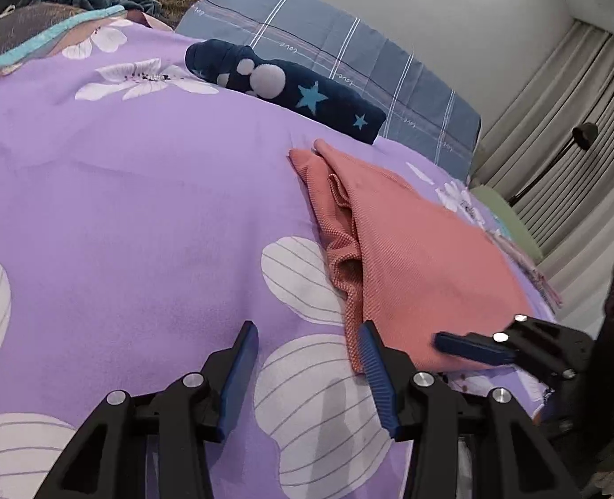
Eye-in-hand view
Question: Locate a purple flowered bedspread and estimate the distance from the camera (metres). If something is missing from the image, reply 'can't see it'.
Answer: (112, 184), 0.135 metres

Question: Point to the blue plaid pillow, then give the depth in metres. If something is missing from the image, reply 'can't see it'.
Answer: (357, 55), 0.891 metres

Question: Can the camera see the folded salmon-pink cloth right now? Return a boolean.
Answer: true

